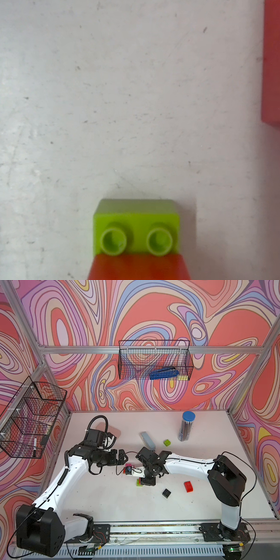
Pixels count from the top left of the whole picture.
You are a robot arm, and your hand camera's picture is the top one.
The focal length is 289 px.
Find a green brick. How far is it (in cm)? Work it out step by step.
Position in the image: (137, 228)
Edges: (92, 227), (179, 228)
Apparent size = √((179 − 92)² + (228 − 227)²) = 87 px
Physical size ≈ 3.1 cm
Depth = focal length × physical size ÷ apparent size = 289 × 3.1 ÷ 87 = 10.3 cm
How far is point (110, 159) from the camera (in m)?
0.122
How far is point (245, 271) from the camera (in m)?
0.126
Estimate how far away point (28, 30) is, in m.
0.117
